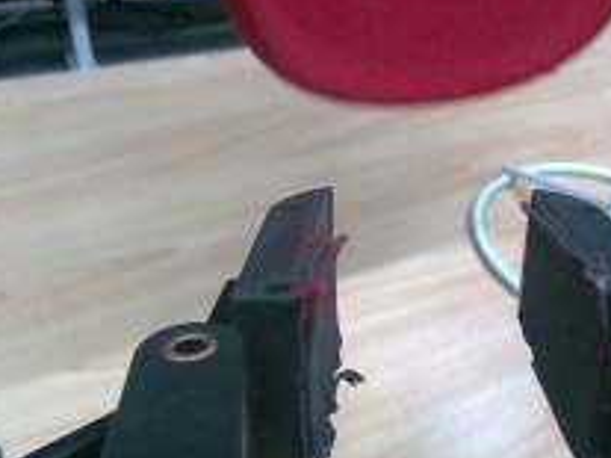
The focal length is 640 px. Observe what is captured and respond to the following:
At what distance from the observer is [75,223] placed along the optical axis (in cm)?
31.8

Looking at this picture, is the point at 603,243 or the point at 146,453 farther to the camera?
the point at 603,243

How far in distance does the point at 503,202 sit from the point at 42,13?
6.273 feet

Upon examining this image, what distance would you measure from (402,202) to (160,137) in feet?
0.478

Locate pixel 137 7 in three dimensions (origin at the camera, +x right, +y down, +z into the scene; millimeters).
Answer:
(-509, -679, 2018)

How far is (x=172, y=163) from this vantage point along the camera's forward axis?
1.182 feet

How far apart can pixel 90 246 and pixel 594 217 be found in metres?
0.255

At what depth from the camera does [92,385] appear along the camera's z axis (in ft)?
0.806

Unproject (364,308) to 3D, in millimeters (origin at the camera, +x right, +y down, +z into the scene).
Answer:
(26, 35, 281)

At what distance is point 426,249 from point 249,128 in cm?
14.2

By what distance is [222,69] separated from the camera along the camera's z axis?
453mm

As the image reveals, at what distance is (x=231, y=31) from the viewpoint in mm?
1929

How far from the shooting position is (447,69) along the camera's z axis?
17.7 cm

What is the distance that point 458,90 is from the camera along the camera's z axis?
0.594ft

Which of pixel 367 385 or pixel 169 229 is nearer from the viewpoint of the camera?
pixel 367 385

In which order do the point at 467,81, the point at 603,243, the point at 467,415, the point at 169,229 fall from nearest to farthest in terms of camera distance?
the point at 603,243, the point at 467,81, the point at 467,415, the point at 169,229

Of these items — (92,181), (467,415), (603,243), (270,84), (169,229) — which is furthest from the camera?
(270,84)

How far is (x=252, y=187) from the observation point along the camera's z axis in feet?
1.135

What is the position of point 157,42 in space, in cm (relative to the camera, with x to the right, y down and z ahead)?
(-40.7, -52.0, 183.7)

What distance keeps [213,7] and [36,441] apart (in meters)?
2.000

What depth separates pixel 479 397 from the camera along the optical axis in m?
0.246

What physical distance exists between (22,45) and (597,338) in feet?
6.365

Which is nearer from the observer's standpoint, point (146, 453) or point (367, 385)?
point (146, 453)
